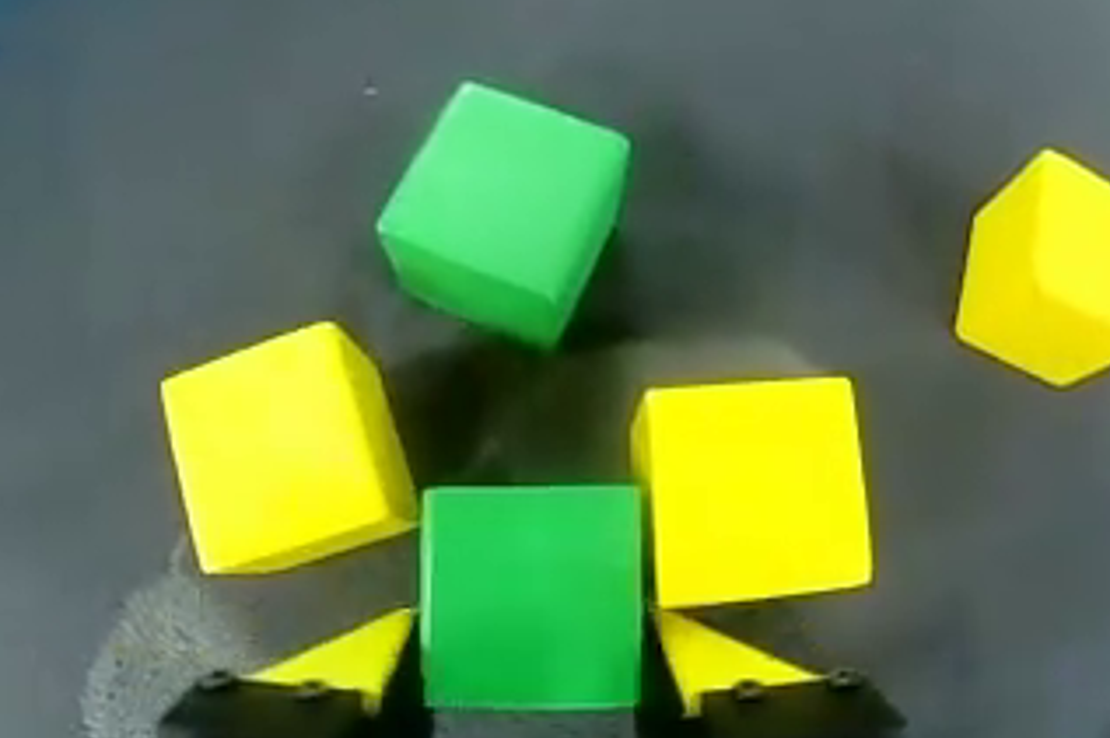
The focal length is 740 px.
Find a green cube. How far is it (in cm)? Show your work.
Location: (530, 599)
Endpoints: (421, 598), (646, 598)
Size in pixels = 646 - 421 = 225 px
Actual size ≈ 2.9 cm
Distance from the camera = focal length × actual size / size in pixels = 740 × 2.9 / 225 = 9.5 cm
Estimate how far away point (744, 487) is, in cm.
9.3
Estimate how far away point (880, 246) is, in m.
0.131
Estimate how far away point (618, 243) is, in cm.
13.3
